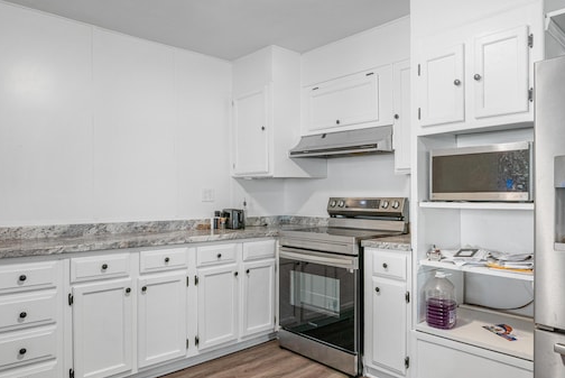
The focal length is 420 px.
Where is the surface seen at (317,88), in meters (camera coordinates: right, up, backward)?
(0.31, 0.88, -3.65)

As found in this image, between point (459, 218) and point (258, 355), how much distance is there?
1.84m

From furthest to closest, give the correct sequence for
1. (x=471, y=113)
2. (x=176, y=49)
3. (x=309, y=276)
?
(x=176, y=49) → (x=309, y=276) → (x=471, y=113)

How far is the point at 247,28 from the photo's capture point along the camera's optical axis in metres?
3.25

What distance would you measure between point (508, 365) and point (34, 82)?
3.43m

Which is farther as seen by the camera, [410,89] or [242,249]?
[242,249]

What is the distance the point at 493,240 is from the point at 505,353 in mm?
759

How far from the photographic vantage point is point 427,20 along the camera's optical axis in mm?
2474

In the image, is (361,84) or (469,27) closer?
(469,27)

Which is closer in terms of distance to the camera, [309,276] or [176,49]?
[309,276]

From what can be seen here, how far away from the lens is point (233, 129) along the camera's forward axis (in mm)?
3969

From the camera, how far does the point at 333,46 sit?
3.51 metres

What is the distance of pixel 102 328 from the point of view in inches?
104

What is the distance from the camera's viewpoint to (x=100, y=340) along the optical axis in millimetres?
2632

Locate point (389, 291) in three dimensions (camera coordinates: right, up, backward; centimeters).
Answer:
(69, -66, -261)

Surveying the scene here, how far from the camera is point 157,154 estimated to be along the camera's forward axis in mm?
3545

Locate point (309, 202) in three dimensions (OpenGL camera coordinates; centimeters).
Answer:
(27, -13, -402)

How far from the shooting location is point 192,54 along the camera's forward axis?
3.78 m

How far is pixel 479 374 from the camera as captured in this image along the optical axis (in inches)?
84.2

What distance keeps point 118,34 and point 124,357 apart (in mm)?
2395

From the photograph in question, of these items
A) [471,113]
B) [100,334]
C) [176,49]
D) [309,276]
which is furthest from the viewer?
[176,49]

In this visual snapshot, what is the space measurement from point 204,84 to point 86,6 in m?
1.14

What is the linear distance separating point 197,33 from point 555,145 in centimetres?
269
